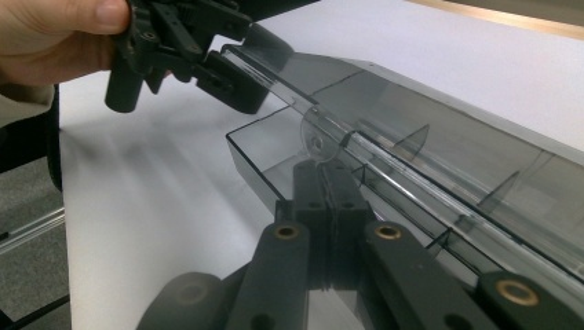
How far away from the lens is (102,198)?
0.223 m

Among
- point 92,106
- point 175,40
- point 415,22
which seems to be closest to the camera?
point 175,40

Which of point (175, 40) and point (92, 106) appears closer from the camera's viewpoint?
point (175, 40)

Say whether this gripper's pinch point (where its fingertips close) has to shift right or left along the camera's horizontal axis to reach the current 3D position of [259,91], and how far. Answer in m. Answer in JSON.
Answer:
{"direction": "left", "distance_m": 0.027}

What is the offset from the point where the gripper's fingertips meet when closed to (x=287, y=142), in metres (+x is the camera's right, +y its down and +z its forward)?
(-0.012, -0.023, 0.104)

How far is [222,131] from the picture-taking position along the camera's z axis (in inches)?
10.52

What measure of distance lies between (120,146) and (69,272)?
0.124 m

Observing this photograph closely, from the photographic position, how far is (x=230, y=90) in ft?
0.553

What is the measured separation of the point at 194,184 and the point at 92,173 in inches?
3.73

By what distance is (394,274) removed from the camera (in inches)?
2.20

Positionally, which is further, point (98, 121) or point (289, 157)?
point (98, 121)

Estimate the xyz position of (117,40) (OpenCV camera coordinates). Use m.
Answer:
(-0.103, -0.074, 0.177)

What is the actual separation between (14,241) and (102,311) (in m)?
1.442

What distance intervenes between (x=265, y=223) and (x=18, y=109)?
0.654 feet

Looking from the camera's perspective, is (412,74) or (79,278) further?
(412,74)

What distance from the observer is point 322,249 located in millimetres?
78

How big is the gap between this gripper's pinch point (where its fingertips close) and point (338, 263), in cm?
3.9

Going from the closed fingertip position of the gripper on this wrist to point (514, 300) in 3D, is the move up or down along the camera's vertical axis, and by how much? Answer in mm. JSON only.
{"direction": "down", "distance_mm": 17}

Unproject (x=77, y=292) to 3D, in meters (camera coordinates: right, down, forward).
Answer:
(-0.122, 0.073, 0.169)

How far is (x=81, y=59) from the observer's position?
22.1 centimetres

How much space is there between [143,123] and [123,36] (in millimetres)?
136

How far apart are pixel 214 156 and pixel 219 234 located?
0.257ft

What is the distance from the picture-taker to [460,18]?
385 mm

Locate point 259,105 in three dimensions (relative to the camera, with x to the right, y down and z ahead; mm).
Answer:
(-19, -35, 178)

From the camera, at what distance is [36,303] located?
3.204 feet

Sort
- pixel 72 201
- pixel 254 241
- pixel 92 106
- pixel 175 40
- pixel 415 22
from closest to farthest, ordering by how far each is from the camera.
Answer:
pixel 175 40 → pixel 254 241 → pixel 72 201 → pixel 92 106 → pixel 415 22

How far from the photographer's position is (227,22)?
0.723 feet
